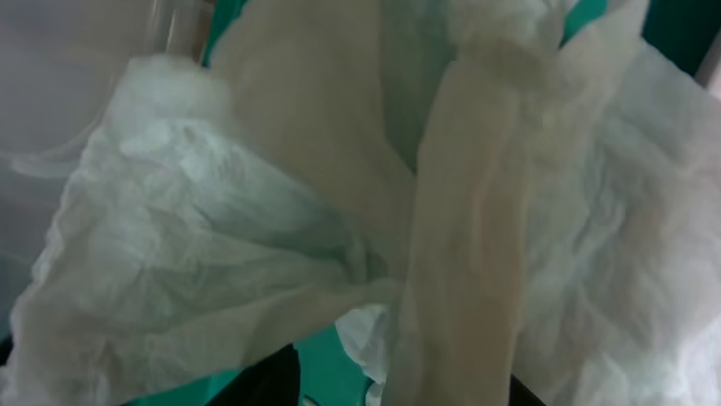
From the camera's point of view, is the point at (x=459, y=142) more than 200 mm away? Nope.
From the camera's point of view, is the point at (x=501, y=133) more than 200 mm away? Nope.
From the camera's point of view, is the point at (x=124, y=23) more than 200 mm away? Nope.
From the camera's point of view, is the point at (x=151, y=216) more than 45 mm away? Yep.
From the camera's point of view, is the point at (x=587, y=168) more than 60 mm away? Yep.
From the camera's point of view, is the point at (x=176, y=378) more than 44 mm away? Yep.
